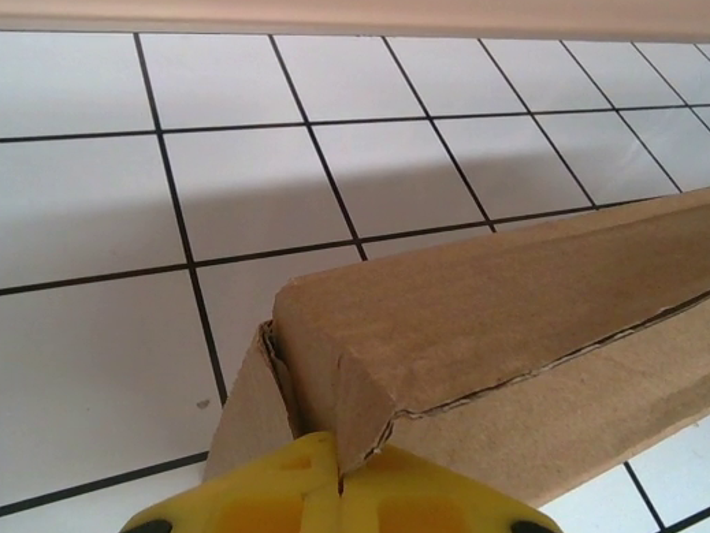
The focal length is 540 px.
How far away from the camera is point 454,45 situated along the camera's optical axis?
1.578 feet

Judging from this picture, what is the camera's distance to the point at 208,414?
0.813ft

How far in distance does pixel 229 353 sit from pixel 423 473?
0.668 feet

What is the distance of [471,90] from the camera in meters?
0.451

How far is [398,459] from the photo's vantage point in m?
0.081

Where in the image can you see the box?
(549, 332)

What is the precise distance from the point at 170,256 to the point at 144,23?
0.661 feet

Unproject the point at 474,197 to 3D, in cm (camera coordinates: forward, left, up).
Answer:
(38.2, -8.2, 4.8)

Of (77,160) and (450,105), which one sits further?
(450,105)

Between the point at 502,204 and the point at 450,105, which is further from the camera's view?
the point at 450,105

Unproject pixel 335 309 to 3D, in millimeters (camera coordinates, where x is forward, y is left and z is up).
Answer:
(105, 4, -8)

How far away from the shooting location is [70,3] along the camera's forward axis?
1.212ft

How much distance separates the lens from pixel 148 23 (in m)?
0.382

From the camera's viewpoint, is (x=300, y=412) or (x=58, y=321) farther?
(x=58, y=321)

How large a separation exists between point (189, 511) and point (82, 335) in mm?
214

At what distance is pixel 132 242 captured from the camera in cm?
28.4

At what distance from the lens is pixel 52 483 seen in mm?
214

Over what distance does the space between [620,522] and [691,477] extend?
6.0 cm
